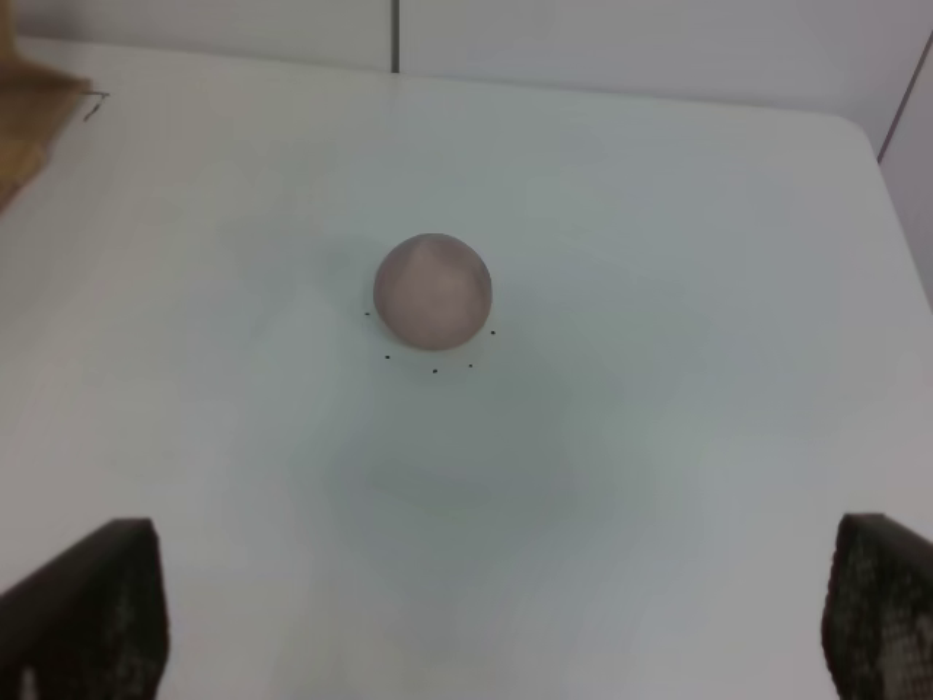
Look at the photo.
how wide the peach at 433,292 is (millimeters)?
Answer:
65 millimeters.
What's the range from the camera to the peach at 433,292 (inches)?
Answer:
18.7 inches.
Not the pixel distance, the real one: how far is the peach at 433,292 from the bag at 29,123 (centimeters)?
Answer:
32.3 centimeters.
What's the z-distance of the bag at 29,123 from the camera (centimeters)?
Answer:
59.8 centimeters.
